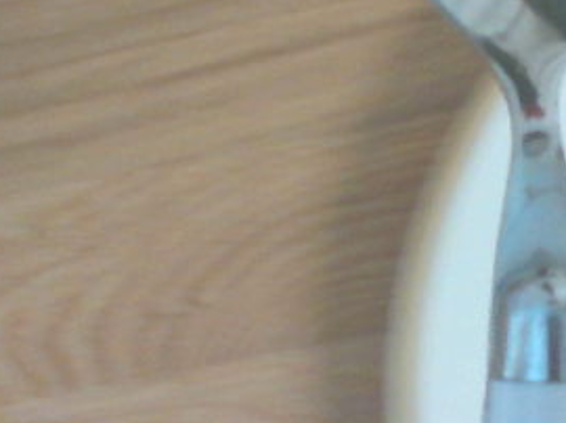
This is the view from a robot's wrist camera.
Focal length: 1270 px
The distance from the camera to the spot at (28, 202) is thirty-one centimetres.
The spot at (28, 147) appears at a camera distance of thirty-two centimetres.
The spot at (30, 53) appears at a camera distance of thirty-two centimetres.
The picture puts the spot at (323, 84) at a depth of thirty-one centimetres.
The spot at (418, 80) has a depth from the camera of thirty-one centimetres.
